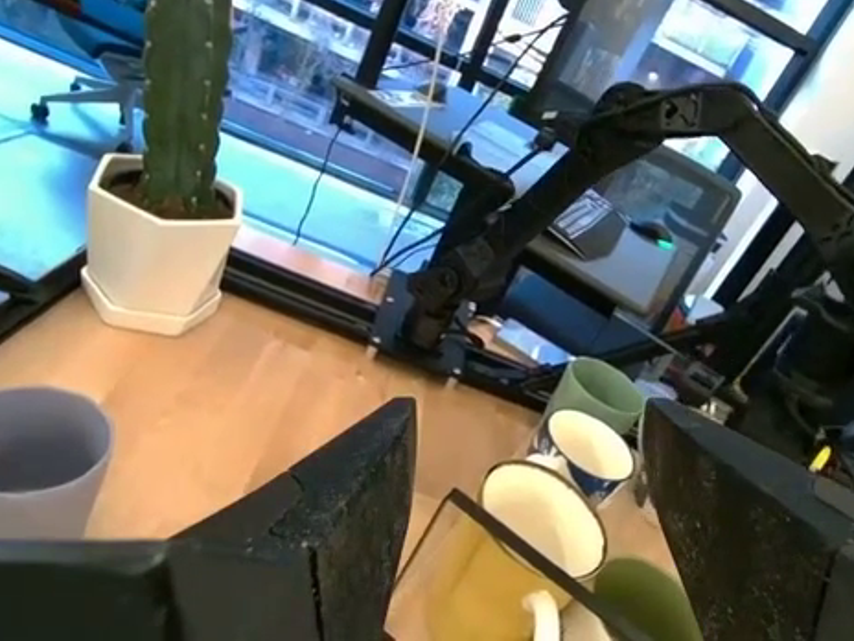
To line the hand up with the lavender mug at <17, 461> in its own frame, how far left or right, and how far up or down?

Left 30.4 centimetres, down 16.2 centimetres.

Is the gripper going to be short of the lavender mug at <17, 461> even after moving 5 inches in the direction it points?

Yes.

